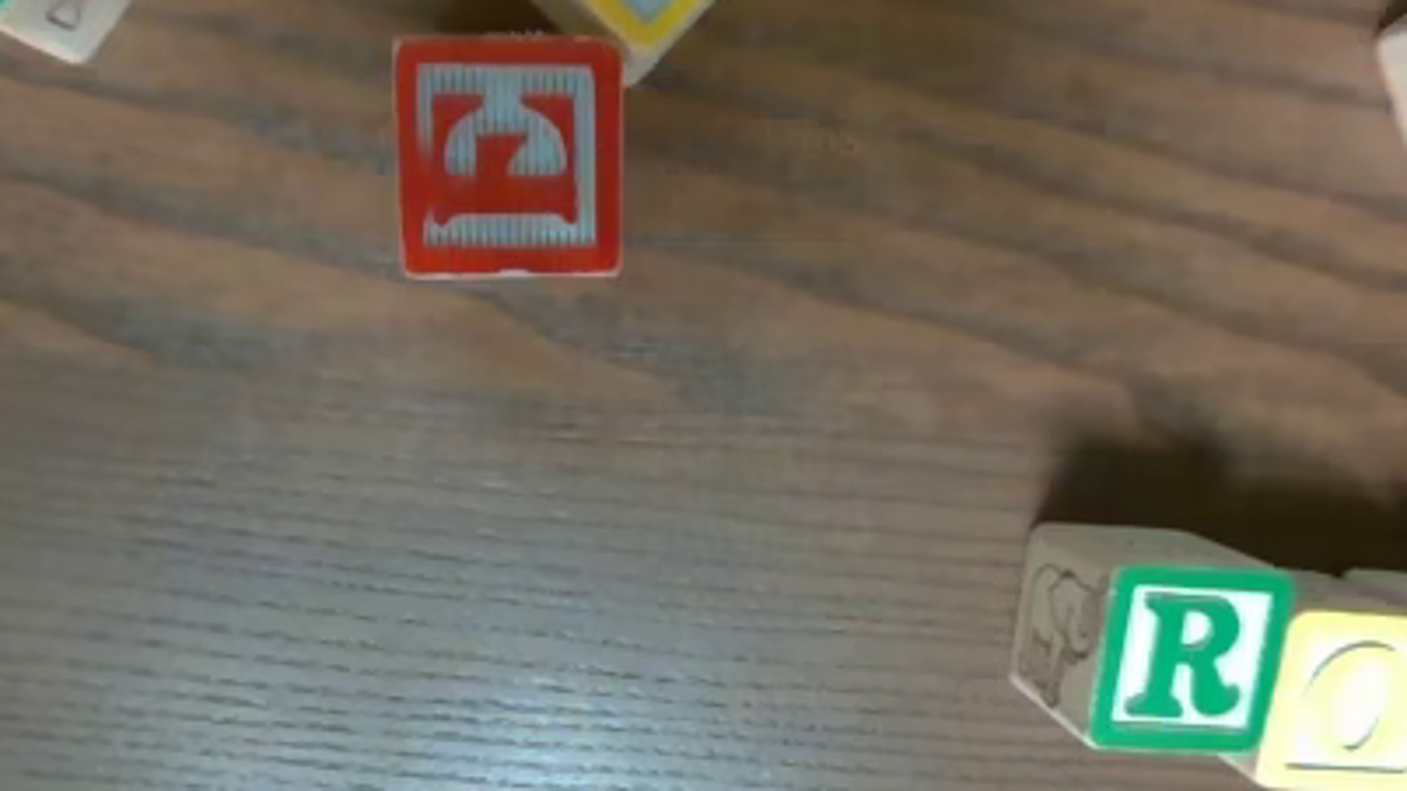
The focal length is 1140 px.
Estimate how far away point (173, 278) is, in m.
0.173
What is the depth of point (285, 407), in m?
0.179
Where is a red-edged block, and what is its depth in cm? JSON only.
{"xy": [512, 99], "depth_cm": 14.5}
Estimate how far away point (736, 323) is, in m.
0.185
